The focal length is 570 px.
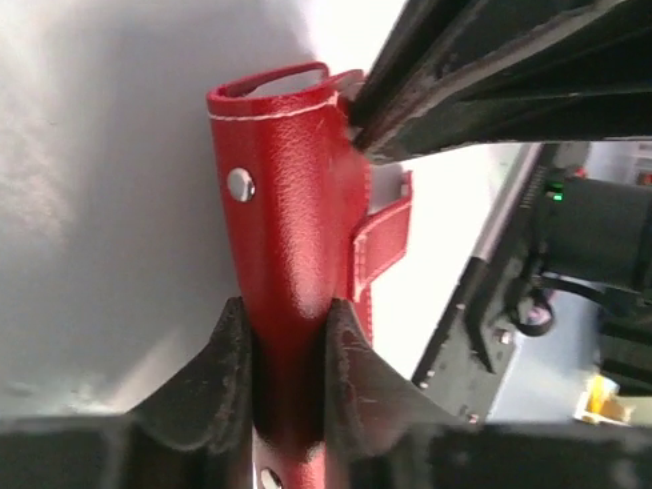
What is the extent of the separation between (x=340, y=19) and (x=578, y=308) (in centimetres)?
49.3

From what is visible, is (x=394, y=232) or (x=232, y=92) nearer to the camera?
(x=232, y=92)

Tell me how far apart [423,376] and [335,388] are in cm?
21.2

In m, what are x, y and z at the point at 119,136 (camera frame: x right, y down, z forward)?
(-0.043, -0.022, 0.117)

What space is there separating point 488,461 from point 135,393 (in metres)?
0.120

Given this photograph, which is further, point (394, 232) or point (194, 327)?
point (394, 232)

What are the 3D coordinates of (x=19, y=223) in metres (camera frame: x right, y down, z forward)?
(-0.057, -0.004, 0.104)

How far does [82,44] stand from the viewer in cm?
10.6

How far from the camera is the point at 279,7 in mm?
147

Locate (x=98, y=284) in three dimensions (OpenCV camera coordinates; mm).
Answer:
(-49, 9, 121)

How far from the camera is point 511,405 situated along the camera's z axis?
17.69 inches

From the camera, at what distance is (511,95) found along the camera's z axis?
121 millimetres

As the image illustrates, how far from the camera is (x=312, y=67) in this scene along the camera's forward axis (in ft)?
0.480

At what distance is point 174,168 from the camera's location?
13.1cm

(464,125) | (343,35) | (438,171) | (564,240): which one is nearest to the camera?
(464,125)

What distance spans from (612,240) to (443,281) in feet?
0.391

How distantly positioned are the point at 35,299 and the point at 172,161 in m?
0.042

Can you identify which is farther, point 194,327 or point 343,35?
point 343,35

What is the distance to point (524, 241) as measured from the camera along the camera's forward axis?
1.142 feet

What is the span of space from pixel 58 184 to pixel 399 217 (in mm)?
101

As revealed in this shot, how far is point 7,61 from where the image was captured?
3.75 inches

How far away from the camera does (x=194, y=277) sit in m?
0.144

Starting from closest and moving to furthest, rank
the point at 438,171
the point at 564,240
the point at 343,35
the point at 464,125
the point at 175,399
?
the point at 175,399
the point at 464,125
the point at 343,35
the point at 438,171
the point at 564,240
